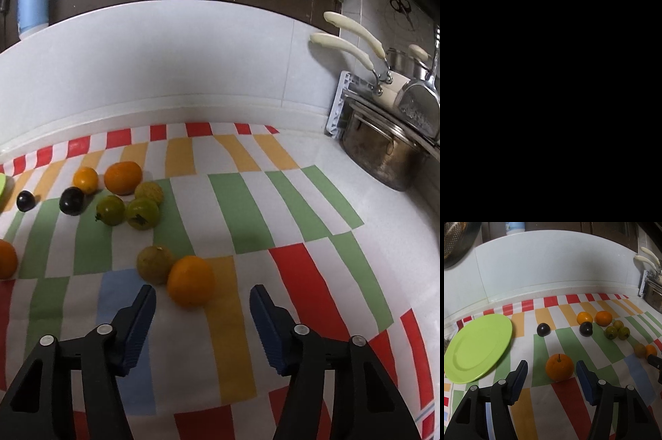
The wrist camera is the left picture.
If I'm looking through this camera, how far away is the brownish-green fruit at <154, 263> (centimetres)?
~13.4 centimetres.
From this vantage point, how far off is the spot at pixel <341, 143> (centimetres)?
~39.5 centimetres.
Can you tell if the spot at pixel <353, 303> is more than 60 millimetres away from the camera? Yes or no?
Yes.
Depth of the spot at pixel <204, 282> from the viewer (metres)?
~0.126 metres.
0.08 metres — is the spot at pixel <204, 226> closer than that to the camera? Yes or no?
No.
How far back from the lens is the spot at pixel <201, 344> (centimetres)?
~11.7 centimetres.
